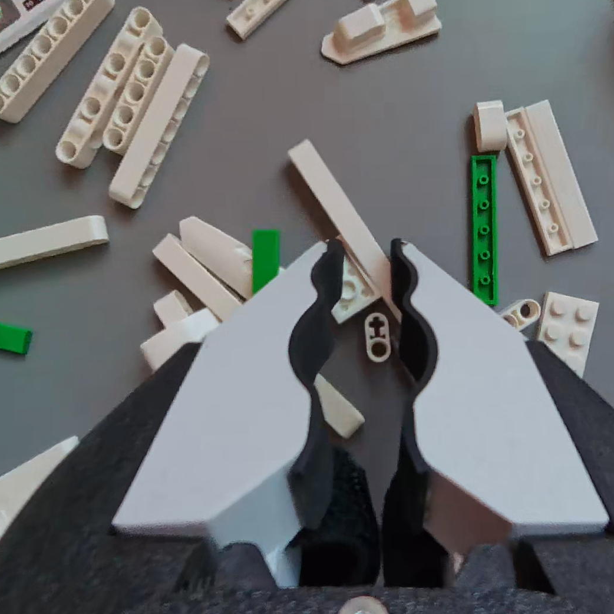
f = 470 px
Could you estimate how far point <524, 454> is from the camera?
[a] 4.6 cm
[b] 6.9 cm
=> b
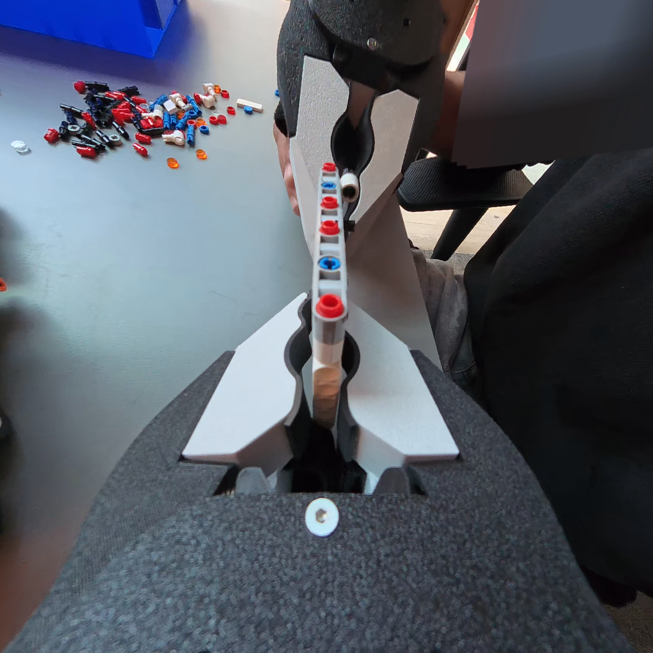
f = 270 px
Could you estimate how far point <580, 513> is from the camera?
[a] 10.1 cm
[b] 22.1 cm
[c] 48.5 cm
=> b
